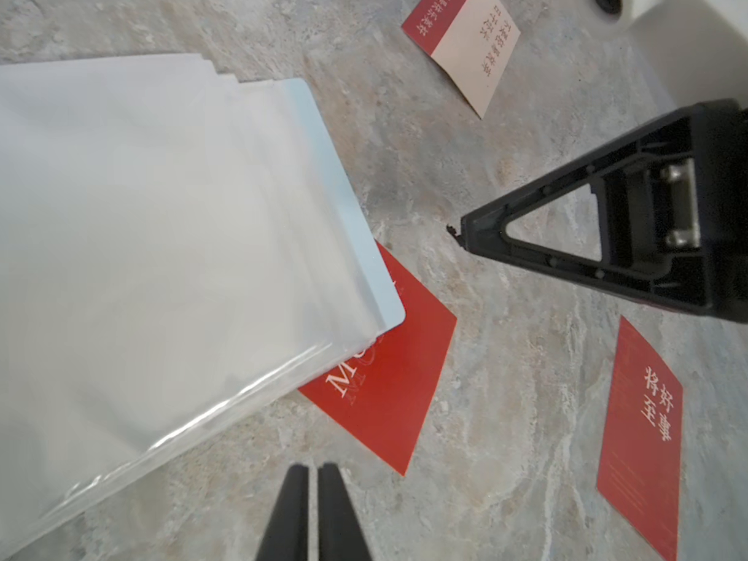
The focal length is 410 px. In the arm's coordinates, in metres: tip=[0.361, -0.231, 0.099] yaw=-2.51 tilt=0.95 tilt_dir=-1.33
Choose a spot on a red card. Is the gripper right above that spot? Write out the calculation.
Red card: pixel (374, 393)
Where the gripper would land: (214, 454)
Gap right in the picture ≈ 0.079 m
Gap up in the picture ≈ 0.024 m
Picture right, in the arm's axes = (cos(yaw), sin(yaw)) = (cos(-2.51), sin(-2.51)) = (-0.807, -0.590)
Picture up, in the arm's axes = (-sin(yaw), cos(yaw)) = (0.590, -0.807)
Move = gap right * picture right + gap up * picture up = 0.079 * (-0.807, -0.590) + 0.024 * (0.590, -0.807) = (-0.050, -0.066) m
New position = tip + move = (0.361, -0.231) + (-0.050, -0.066) = (0.311, -0.297) m
Length of the move = sqrt((-0.050)^2 + (-0.066)^2) = 0.083 m
Lined up (within 0.02 m)? 0.083 >= 0.02, so no
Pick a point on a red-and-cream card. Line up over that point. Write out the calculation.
Red-and-cream card: pixel (460, 25)
Where the gripper would land: (214, 454)
Gap right in the picture ≈ 0.179 m
Gap up in the picture ≈ 0.302 m
Picture right, in the arm's axes = (cos(yaw), sin(yaw)) = (cos(-2.51), sin(-2.51)) = (-0.807, -0.590)
Picture up, in the arm's axes = (-sin(yaw), cos(yaw)) = (0.590, -0.807)
Move = gap right * picture right + gap up * picture up = 0.179 * (-0.807, -0.590) + 0.302 * (0.590, -0.807) = (0.034, -0.349) m
New position = tip + move = (0.361, -0.231) + (0.034, -0.349) = (0.395, -0.580) m
Length of the move = sqrt(0.034^2 + (-0.349)^2) = 0.351 m
Lined up already (within 0.02 m)? 0.351 >= 0.02, so no
